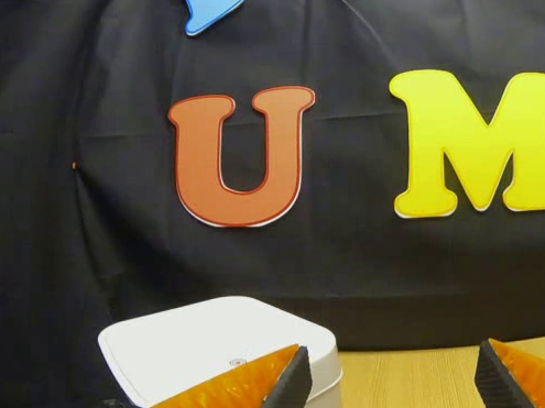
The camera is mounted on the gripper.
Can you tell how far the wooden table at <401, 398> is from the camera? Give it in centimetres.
49.5
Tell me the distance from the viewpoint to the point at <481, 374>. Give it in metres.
0.111
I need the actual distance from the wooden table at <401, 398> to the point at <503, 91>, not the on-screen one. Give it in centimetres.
66.0
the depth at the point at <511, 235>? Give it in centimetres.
50.9
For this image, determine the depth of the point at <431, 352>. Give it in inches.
24.4
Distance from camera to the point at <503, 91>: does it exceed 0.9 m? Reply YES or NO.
NO
